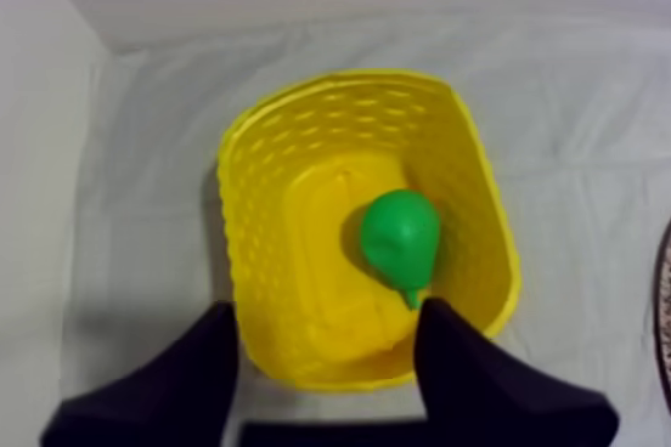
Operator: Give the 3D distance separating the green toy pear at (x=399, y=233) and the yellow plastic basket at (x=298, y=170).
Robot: Approximately 13.0 cm.
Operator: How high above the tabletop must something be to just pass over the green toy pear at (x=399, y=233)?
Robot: Approximately 6.1 cm.
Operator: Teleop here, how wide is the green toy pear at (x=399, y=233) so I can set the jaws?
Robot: Approximately 7.4 cm.
